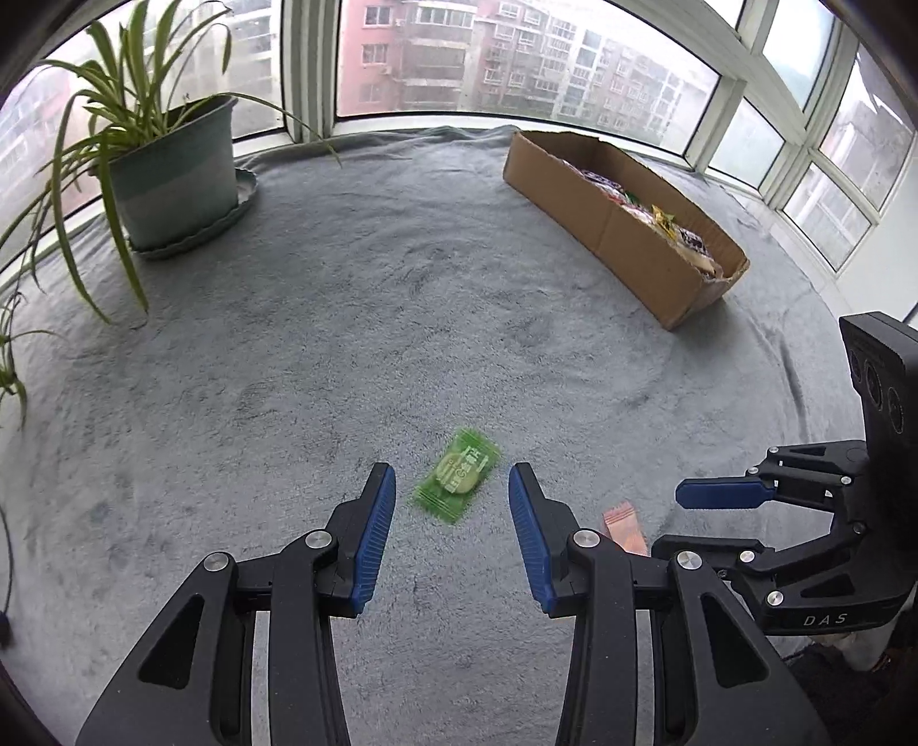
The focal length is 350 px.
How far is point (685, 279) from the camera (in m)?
0.226
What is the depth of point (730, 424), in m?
0.223
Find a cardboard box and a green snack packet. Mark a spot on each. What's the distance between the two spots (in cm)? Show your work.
Cardboard box: at (631, 241), depth ≈ 25.4 cm
Green snack packet: at (457, 484), depth ≈ 17.1 cm
Gap in the image plane ≈ 22.5 cm
Depth gap = 25.4 - 17.1 = 8.3 cm
Total distance = √(gap in the image plane² + depth gap²) = √(22.5² + 8.3²) = 24.0 cm
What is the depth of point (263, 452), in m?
0.166
